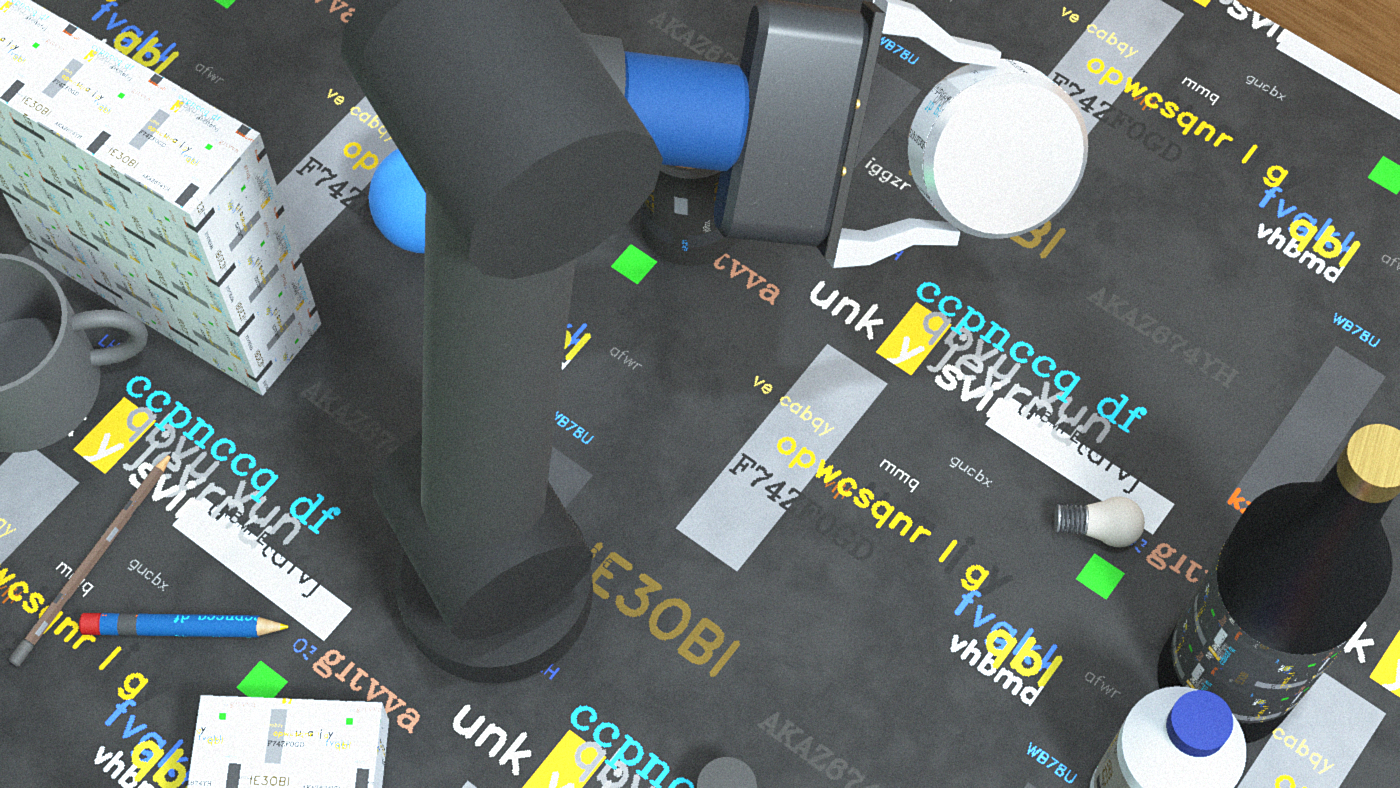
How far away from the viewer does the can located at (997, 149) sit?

105.7 centimetres

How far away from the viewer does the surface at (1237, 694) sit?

111.7 centimetres

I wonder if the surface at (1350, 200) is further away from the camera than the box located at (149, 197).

Yes

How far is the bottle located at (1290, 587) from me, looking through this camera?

100.9 centimetres

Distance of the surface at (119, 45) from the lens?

138.5 centimetres

